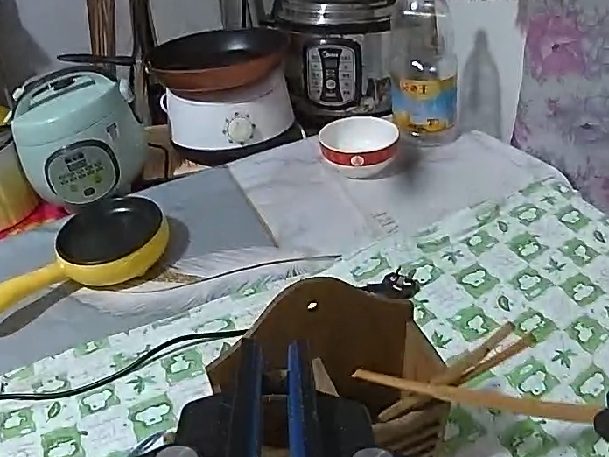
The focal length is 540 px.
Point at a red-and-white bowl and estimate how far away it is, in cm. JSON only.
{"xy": [357, 148], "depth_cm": 77.3}
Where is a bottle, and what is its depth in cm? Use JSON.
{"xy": [420, 29], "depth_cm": 76.1}
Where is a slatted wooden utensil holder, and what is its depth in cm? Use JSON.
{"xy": [347, 326], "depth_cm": 33.9}
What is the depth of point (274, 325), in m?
0.32
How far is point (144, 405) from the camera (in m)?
0.48
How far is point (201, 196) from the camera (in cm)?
80.4
